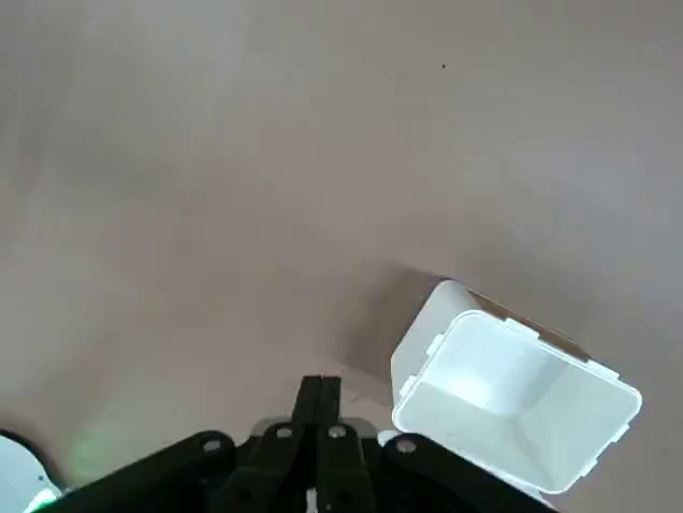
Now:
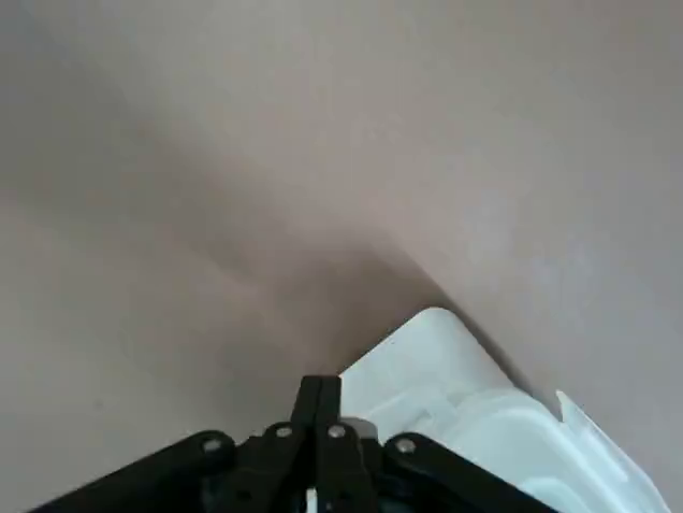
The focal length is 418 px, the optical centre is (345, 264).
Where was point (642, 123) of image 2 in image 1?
[517, 148]
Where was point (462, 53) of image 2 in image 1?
[406, 154]
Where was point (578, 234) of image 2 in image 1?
[508, 216]
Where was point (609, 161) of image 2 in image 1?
[508, 173]
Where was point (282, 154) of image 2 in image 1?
[337, 233]
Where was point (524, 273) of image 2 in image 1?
[487, 247]
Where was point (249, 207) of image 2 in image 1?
[330, 264]
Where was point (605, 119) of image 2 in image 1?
[495, 155]
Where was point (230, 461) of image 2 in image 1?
on the gripper
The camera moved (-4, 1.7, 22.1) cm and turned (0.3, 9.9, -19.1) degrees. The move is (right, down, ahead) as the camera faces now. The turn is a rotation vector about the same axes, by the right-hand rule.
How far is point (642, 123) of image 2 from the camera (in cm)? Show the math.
Match in image 1: (517, 148)
Lens distortion: small
With the camera's turn undone = (517, 148) rotated by (-0.3, -9.9, 19.1) degrees = (464, 204)
Disparity in x = 464 - 642 = -178 px
Pixels from centre = 464 - 345 = 119 px
Depth = (focal length * move right - pixels from centre * move ahead) / disparity = (418 * (-4) - 119 * 22.1) / (-178) = (-1672 - 2629.9) / (-178) = -4301.9 / (-178) = 24.2 cm
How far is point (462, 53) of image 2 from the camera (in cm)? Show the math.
Match in image 1: (406, 154)
Lens distortion: small
With the camera's turn undone = (406, 154) rotated by (-0.3, -9.9, 19.1) degrees = (366, 172)
Disparity in y = 172 - 53 = 119 px
Pixels from centre = 172 - 264 = -92 px
Depth = (focal length * move down - pixels from centre * move ahead) / disparity = (418 * 1.7 - (-92) * 22.1) / 119 = (710.6 - (-2033.2)) / 119 = 2743.8 / 119 = 23.1 cm
